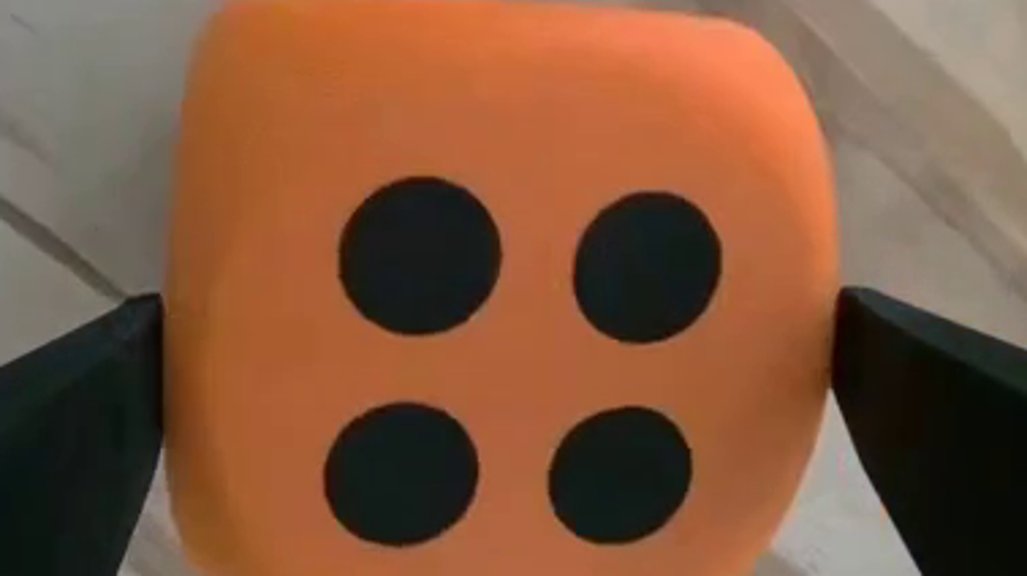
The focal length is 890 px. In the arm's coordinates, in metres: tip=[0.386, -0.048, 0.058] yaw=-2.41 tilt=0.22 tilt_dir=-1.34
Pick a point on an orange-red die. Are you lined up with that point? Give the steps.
Orange-red die: pixel (503, 275)
Going straight down, the gripper lands at: (527, 345)
Error right in the picture ~ -0.005 m
Error up in the picture ~ 0.011 m
Picture right, in the arm's axes = (cos(yaw), sin(yaw)) = (cos(-2.41), sin(-2.41)) = (-0.744, -0.668)
Picture up, in the arm's axes = (-sin(yaw), cos(yaw)) = (0.668, -0.744)
Move = error right * picture right + error up * picture up = -0.005 * (-0.744, -0.668) + 0.011 * (0.668, -0.744) = (0.011, -0.005) m
New position = tip + move = (0.386, -0.048) + (0.011, -0.005) = (0.397, -0.053) m
Length of the move = sqrt(0.011**2 + (-0.005)**2) = 0.012 m
Lined up (within 0.02 m)? 0.012 < 0.02, so yes
